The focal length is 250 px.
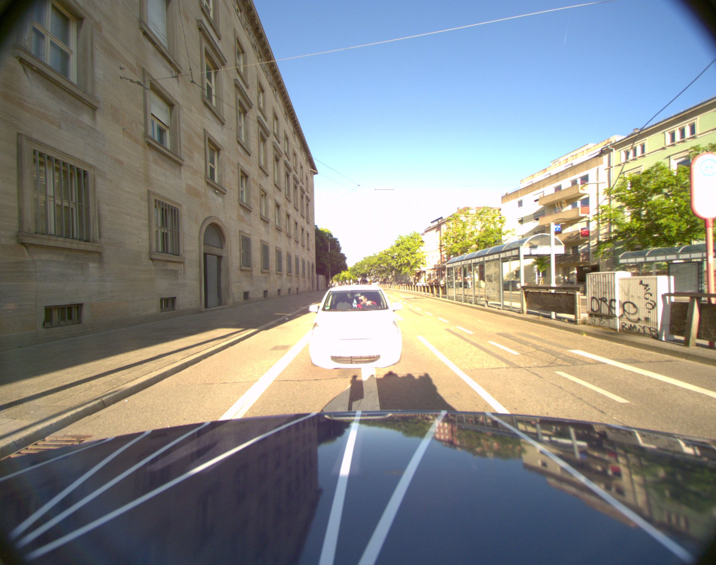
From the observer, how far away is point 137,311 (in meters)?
8.37

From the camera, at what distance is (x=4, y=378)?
13.9 ft

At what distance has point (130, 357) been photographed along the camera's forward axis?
5.58 meters

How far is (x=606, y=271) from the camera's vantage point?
28.6 metres

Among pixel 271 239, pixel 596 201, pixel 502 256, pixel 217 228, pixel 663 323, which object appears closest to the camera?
pixel 663 323

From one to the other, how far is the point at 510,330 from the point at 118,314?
12083 mm

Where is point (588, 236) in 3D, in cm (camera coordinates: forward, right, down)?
(3000, 2732, -589)

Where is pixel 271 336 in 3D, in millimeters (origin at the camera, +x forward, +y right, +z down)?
(8257, -2878, 1685)

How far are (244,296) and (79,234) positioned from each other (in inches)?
385

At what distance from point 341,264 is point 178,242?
167 feet

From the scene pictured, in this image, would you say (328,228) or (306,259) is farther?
(328,228)

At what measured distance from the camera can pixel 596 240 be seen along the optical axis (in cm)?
2949

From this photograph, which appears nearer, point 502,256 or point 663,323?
point 663,323

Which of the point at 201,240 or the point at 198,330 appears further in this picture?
the point at 201,240

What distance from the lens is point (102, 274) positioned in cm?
728

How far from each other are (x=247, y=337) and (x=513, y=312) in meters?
10.7

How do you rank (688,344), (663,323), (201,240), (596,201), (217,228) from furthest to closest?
(596,201) > (217,228) > (201,240) > (663,323) > (688,344)

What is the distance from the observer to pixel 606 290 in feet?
20.5

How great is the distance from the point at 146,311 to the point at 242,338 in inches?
161

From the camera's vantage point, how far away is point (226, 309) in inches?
532

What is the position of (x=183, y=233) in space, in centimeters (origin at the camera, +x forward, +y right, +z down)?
(1063, -743, -218)

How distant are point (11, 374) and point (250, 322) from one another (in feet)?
20.4

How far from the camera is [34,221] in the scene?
5.71 metres
